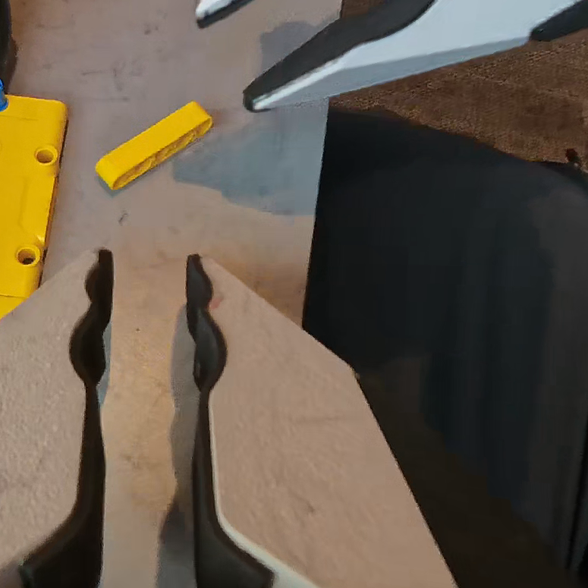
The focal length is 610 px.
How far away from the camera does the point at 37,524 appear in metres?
0.065

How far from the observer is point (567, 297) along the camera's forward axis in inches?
12.34

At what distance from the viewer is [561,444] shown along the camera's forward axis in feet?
0.939

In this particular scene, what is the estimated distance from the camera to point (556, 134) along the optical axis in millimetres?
1221

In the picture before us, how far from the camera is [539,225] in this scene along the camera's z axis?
33.0 centimetres

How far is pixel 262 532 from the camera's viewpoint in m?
0.071

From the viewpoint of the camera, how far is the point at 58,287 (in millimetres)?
108

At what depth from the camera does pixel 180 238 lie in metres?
0.176

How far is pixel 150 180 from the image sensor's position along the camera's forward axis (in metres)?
0.180

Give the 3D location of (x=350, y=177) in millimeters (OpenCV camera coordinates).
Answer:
(22, -58, 324)

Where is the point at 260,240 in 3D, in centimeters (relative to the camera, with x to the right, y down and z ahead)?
(-1.3, -1.5, 18.3)
